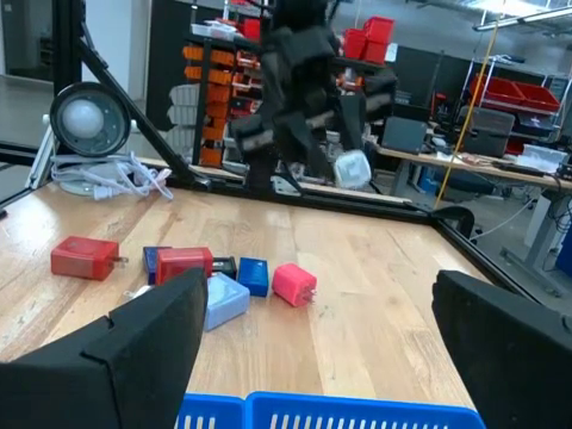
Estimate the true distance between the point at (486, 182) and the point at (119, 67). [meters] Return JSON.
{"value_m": 4.261}
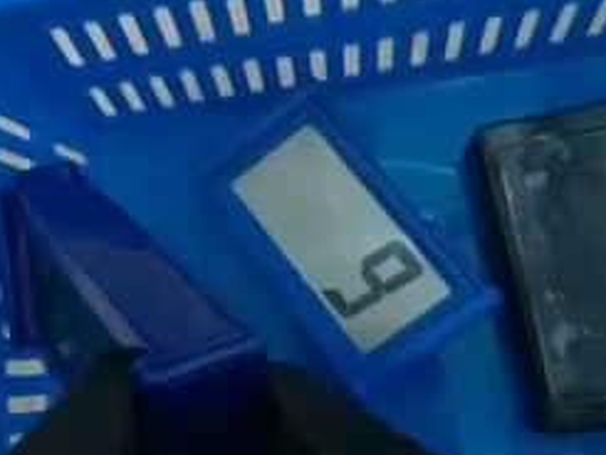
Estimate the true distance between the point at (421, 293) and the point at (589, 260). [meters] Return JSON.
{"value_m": 0.033}
